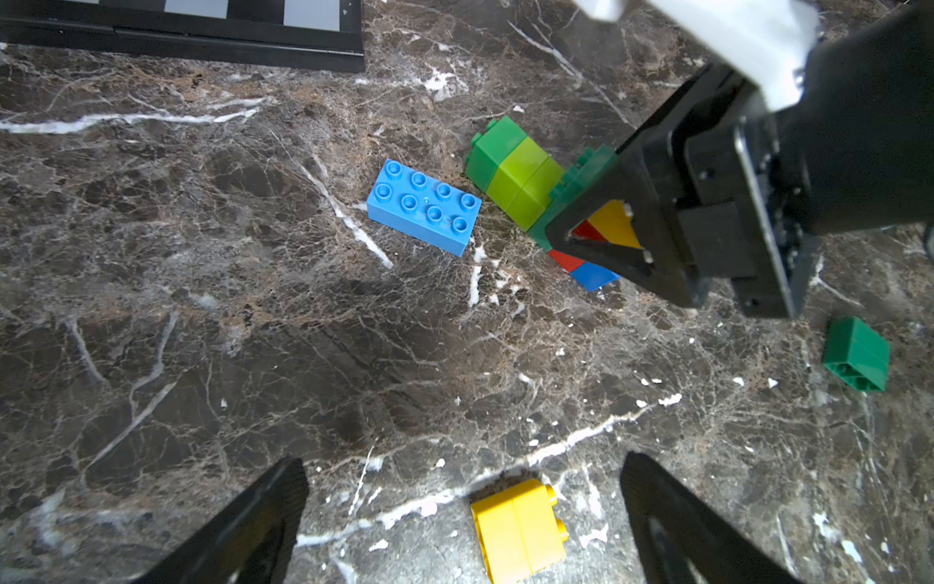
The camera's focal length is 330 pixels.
pointing line of jaws within 30 mm of the blue brick at pixel (413, 203)

nope

How far does the arm still need to advance before the fingertips are even with the blue brick at pixel (413, 203) (millimeters)?

130

